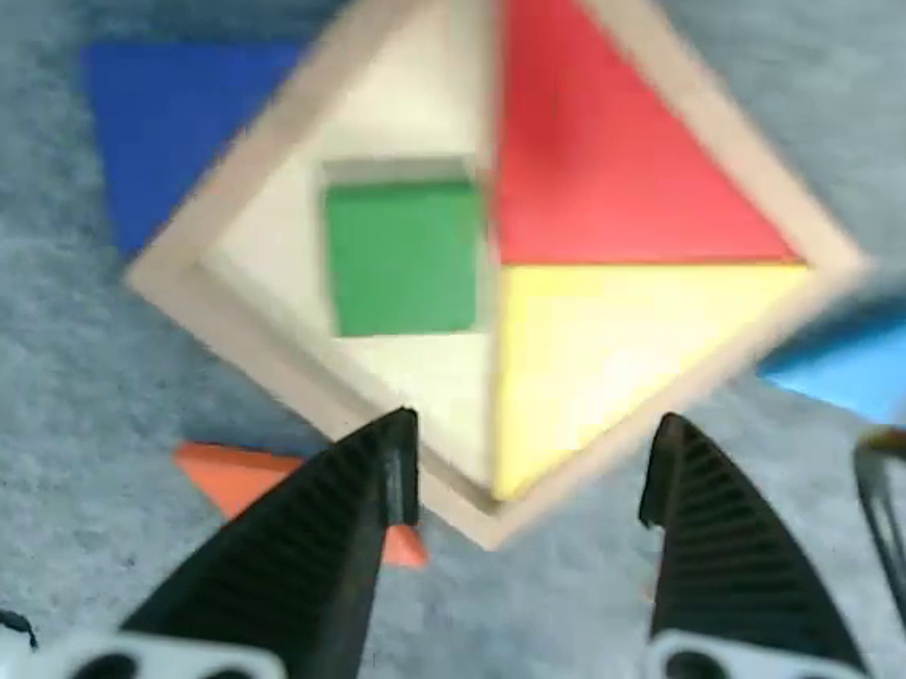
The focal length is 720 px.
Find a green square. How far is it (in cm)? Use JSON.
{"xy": [402, 241], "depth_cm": 16.4}
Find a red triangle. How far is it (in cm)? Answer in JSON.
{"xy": [606, 180], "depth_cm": 15.6}
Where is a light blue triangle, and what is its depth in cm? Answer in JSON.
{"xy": [866, 368], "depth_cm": 17.8}
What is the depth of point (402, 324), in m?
0.173
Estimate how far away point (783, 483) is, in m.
0.198
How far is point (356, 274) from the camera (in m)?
0.168
